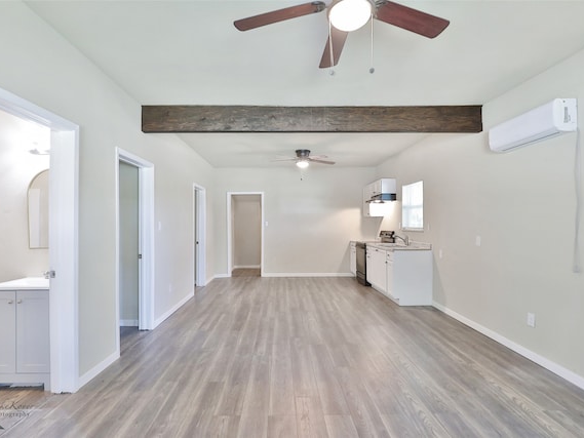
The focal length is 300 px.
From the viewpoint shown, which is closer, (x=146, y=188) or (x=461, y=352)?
(x=461, y=352)

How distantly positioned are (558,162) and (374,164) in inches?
175

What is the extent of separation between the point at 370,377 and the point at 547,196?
2.28 metres

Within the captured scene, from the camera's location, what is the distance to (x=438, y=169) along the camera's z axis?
15.1 feet

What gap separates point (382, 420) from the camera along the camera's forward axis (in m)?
2.02

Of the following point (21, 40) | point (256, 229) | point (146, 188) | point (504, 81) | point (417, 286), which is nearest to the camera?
point (21, 40)

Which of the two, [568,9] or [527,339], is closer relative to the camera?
[568,9]

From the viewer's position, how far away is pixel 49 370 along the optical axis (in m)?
2.33

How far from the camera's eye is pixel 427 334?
3562 millimetres

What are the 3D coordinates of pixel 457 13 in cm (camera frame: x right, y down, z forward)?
(107, -134, 199)

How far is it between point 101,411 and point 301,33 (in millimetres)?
3030

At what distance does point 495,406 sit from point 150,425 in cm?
239

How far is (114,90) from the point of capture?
113 inches

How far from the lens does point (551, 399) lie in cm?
228

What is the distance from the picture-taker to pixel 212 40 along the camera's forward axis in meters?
2.21

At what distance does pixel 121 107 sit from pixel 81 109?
640 millimetres

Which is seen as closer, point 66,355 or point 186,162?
point 66,355

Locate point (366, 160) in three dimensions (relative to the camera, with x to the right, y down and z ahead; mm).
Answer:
(1607, -1263, 6526)

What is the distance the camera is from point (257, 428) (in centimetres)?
192

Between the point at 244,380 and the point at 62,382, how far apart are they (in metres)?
1.40

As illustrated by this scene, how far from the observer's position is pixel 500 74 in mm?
2830

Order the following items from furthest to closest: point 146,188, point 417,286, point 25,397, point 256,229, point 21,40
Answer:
point 256,229 > point 417,286 > point 146,188 > point 25,397 > point 21,40

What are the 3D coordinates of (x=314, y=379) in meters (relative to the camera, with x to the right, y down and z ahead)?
(0.19, 1.34, 2.53)
